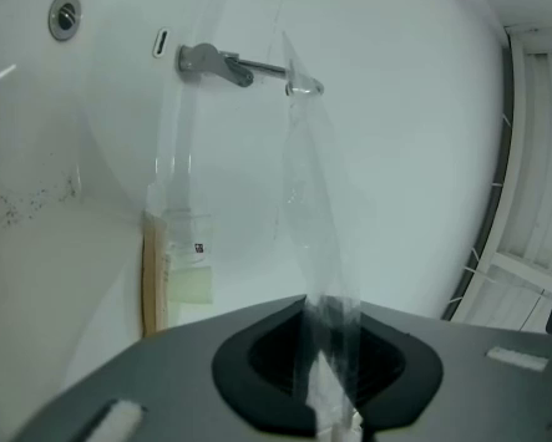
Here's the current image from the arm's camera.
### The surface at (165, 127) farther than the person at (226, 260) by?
person not found

### depth of the tap
24.4 cm

